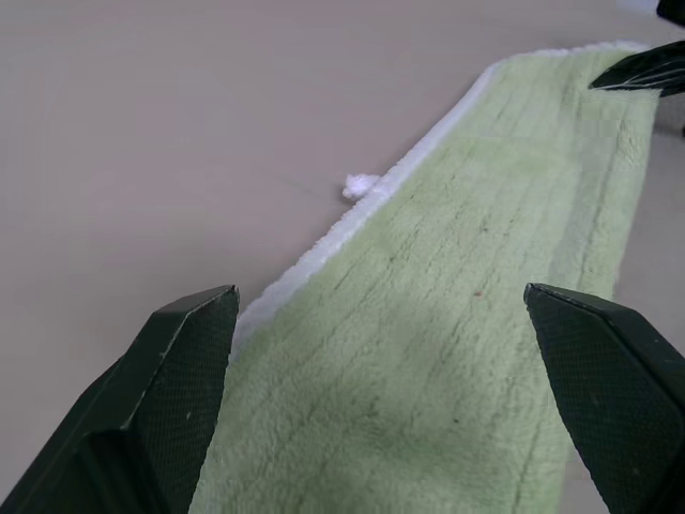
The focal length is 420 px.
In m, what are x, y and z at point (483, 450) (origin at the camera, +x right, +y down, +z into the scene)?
(0.039, 0.054, 0.118)

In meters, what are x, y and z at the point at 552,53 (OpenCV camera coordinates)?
(0.159, -0.156, 0.317)

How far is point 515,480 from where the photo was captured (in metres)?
0.112

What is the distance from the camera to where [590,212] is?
0.199 meters

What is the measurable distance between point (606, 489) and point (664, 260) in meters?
0.161

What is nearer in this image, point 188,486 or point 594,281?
point 188,486

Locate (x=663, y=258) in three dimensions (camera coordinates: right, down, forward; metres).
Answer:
(0.148, 0.000, 0.193)

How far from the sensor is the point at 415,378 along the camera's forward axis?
13.1 centimetres

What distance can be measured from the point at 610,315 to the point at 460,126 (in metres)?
0.192

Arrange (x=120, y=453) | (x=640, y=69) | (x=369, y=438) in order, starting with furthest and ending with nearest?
(x=640, y=69) → (x=369, y=438) → (x=120, y=453)

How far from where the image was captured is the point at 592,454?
76 mm

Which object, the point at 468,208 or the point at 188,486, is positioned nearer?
the point at 188,486

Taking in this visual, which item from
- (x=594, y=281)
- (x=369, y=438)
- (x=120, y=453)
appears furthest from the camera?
(x=594, y=281)

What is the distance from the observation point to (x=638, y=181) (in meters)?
0.225

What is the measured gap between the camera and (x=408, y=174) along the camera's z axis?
0.209 metres

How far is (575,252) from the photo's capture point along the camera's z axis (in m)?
0.178

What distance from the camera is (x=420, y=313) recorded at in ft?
0.486

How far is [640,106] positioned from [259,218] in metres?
0.249

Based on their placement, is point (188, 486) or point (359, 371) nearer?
point (188, 486)

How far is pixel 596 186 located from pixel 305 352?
6.92 inches

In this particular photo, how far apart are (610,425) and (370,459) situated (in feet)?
0.210

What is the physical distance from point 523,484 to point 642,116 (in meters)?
0.248

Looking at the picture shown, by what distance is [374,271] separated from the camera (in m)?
0.161
